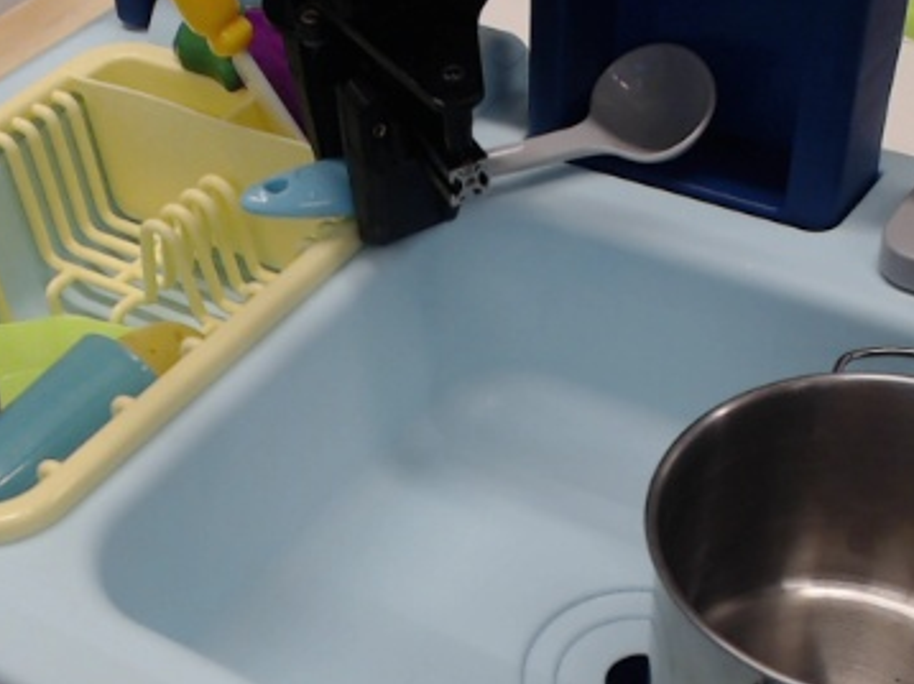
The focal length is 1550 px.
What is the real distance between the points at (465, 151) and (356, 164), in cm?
3.5
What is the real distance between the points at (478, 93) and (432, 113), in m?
0.025
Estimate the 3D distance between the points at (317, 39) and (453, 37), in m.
0.052
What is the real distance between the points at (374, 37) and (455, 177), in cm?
3.5
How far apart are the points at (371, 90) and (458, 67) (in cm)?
2.7
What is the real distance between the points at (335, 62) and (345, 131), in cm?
3.2
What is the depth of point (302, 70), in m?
0.381
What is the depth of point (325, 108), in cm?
39.3
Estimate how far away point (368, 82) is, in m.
0.350
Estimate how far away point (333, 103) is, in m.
0.393
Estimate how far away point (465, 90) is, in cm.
32.6
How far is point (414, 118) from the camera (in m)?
0.348
